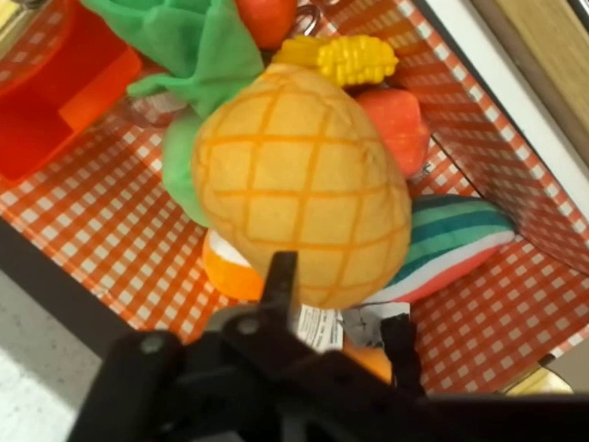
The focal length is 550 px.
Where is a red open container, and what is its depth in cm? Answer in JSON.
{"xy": [52, 111], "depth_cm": 24.7}
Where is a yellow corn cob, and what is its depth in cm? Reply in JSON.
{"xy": [352, 62], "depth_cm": 23.3}
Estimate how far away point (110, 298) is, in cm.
24.1
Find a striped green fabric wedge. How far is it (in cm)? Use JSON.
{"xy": [454, 239], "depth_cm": 28.3}
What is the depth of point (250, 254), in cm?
21.2
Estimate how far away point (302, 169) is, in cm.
19.0
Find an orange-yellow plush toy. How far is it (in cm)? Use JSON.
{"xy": [305, 177], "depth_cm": 19.0}
